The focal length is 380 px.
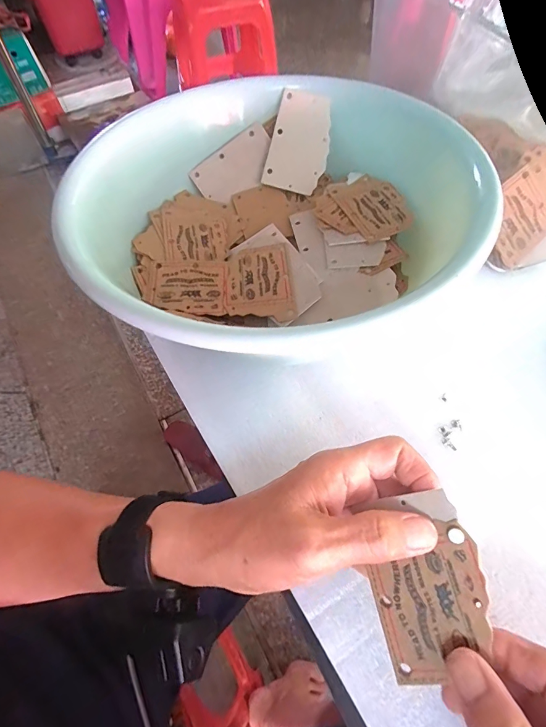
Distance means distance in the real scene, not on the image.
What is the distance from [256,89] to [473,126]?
0.211m

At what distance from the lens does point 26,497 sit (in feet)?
0.842

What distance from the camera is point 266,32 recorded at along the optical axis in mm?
1606

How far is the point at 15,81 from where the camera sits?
1.511 m

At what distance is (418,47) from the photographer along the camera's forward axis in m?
0.399

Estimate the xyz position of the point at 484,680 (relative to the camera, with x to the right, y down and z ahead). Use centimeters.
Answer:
(9.0, 13.5, 16.2)

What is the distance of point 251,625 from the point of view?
33.29 inches

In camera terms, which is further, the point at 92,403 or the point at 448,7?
the point at 92,403

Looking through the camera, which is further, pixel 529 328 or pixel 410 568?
pixel 529 328

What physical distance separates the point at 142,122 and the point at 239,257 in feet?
0.467

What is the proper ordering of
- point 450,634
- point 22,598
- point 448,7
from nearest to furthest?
1. point 450,634
2. point 22,598
3. point 448,7

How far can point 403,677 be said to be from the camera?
0.186 meters

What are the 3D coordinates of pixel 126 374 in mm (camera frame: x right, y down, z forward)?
(-442, 33, 1147)

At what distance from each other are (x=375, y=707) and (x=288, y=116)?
0.446 m

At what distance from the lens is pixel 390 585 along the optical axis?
19.5 centimetres

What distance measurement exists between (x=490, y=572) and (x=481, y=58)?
49.3 centimetres

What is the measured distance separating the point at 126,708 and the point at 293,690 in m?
0.508

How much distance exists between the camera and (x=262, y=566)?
7.02 inches

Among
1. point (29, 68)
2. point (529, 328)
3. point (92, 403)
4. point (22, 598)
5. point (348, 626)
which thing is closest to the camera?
point (348, 626)

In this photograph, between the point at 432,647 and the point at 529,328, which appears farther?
the point at 529,328

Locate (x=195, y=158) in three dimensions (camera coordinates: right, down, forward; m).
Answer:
(-0.075, -0.198, 0.365)

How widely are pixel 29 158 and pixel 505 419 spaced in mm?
1970

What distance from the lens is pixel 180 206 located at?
0.361 m
